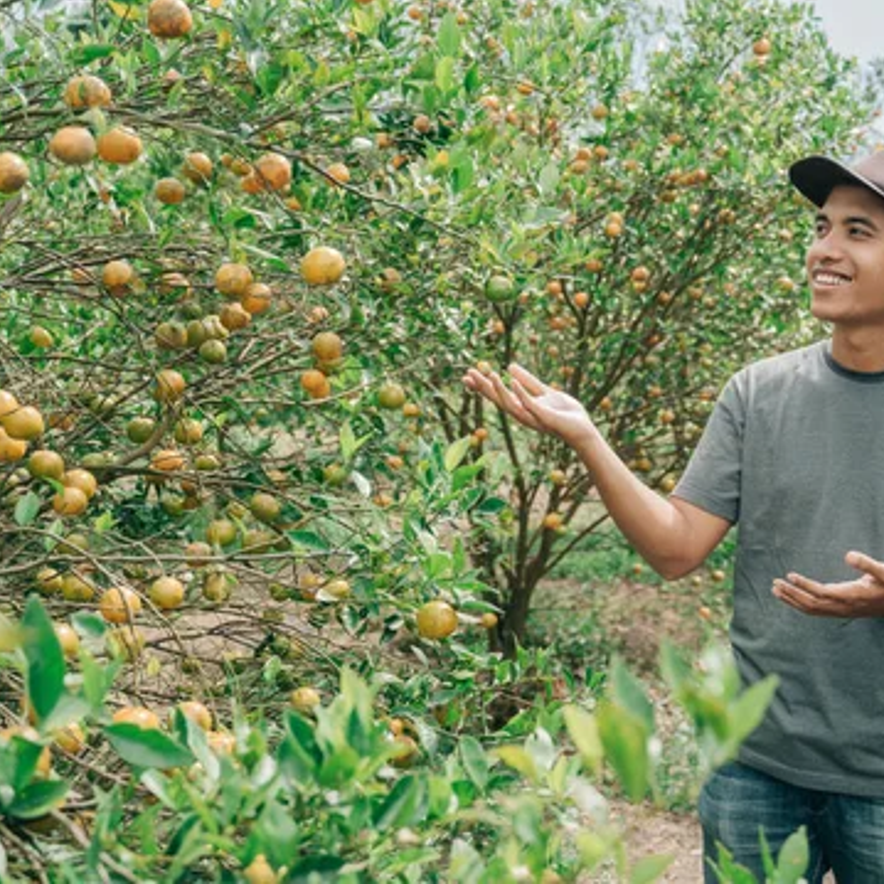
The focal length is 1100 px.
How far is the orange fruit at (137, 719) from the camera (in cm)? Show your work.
Endpoints: (113, 713), (161, 724)
True span ~ 5.7 cm
Span in pixels = sqrt((161 - 113)**2 + (724 - 713)**2) = 49 px
Depth = focal length * true span / span in pixels = 1100 * 5.7 / 49 = 128.0 cm
